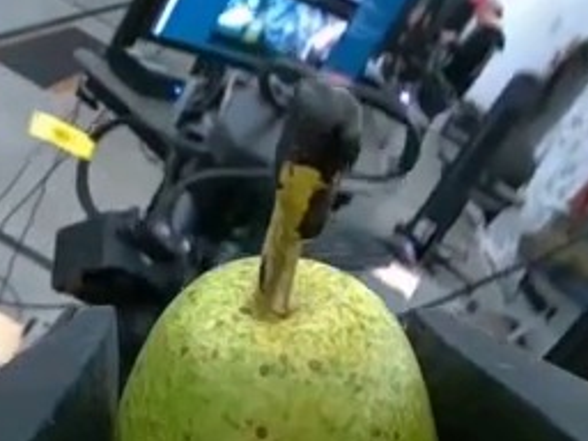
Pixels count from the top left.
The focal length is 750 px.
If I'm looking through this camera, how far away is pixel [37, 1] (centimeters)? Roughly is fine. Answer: 490 centimeters
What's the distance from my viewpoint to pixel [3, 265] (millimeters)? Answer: 2377 millimeters
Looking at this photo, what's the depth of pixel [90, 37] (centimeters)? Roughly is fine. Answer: 484 centimeters
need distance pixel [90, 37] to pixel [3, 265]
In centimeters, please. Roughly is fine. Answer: 285 centimeters
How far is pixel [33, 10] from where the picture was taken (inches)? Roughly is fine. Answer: 189 inches
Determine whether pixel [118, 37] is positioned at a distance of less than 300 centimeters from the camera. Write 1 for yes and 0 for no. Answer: 1
